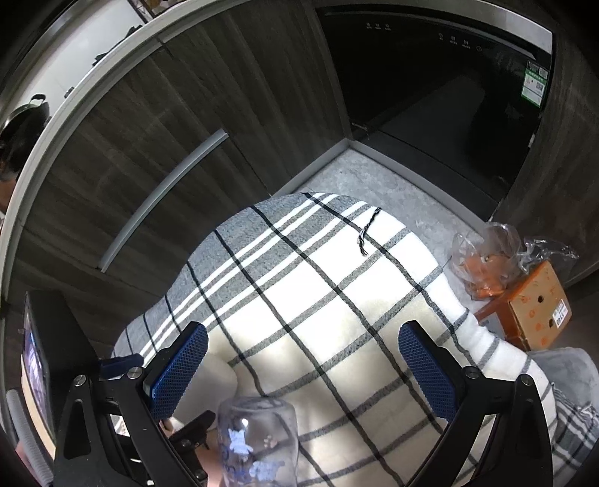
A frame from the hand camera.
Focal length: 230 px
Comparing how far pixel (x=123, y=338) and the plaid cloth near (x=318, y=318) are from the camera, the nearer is the plaid cloth near (x=318, y=318).
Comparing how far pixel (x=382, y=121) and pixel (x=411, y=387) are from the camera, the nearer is pixel (x=411, y=387).
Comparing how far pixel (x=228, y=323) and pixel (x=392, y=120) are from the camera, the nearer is pixel (x=228, y=323).
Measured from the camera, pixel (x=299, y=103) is 24.6 in away.
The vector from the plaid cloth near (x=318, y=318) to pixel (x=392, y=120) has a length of 25.8 in.
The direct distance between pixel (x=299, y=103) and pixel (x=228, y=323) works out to 27.2 in.
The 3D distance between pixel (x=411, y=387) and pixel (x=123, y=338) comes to 17.3 in.
